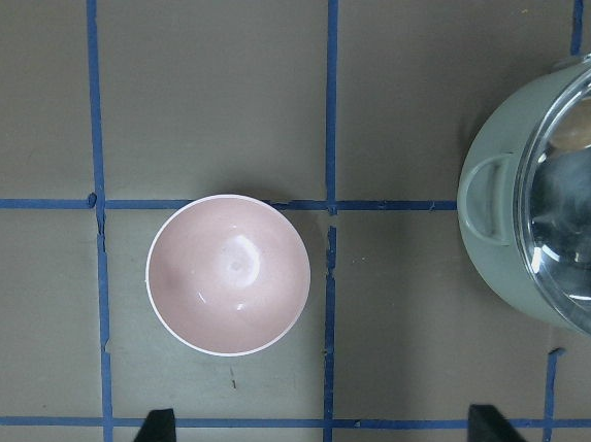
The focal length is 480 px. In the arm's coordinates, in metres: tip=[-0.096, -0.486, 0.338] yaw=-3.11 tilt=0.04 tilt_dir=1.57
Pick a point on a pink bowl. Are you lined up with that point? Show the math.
Pink bowl: at (229, 270)
Going straight down, the gripper lands at: (294, 264)
Offset right in the picture ≈ -0.065 m
Offset up in the picture ≈ -0.010 m
Picture right, in the arm's axes = (cos(yaw), sin(yaw)) = (cos(-3.11), sin(-3.11)) = (-1.000, -0.032)
Picture up, in the arm's axes = (-sin(yaw), cos(yaw)) = (0.032, -1.000)
Move = offset right * picture right + offset up * picture up = -0.065 * (-1.000, -0.032) + (-0.010) * (0.032, -1.000) = (0.065, 0.012) m
New position = tip + move = (-0.096, -0.486) + (0.065, 0.012) = (-0.031, -0.474) m
Length of the move = sqrt(0.065^2 + 0.012^2) = 0.066 m
Lined up (within 0.02 m)? 0.066 >= 0.02, so no
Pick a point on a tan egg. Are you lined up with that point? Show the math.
Tan egg: at (582, 128)
Going straight down, the gripper lands at: (294, 264)
Offset right in the picture ≈ 0.249 m
Offset up in the picture ≈ 0.123 m
Picture right, in the arm's axes = (cos(yaw), sin(yaw)) = (cos(-3.11), sin(-3.11)) = (-1.000, -0.032)
Picture up, in the arm's axes = (-sin(yaw), cos(yaw)) = (0.032, -1.000)
Move = offset right * picture right + offset up * picture up = 0.249 * (-1.000, -0.032) + 0.123 * (0.032, -1.000) = (-0.245, -0.131) m
New position = tip + move = (-0.096, -0.486) + (-0.245, -0.131) = (-0.341, -0.617) m
Length of the move = sqrt((-0.245)^2 + (-0.131)^2) = 0.278 m
Lined up (within 0.02 m)? 0.278 >= 0.02, so no
